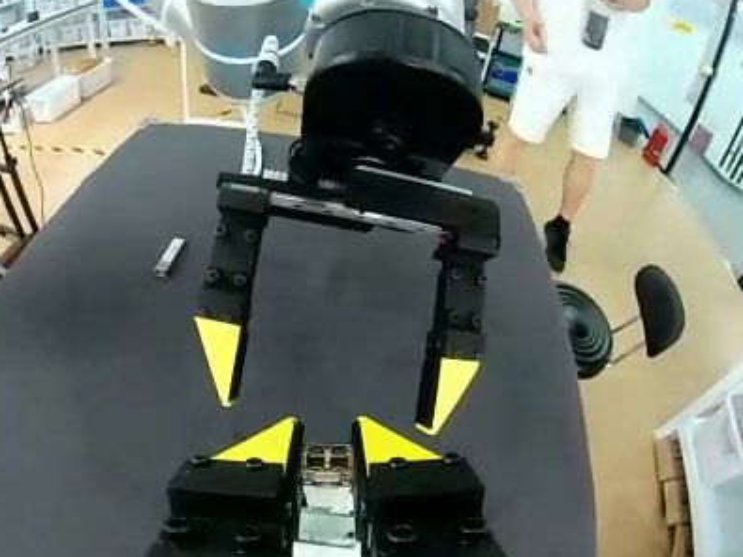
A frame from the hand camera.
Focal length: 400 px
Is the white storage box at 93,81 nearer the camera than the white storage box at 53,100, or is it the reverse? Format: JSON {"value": "white storage box at 53,100"}
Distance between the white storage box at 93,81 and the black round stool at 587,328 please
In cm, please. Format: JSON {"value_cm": 355.2}
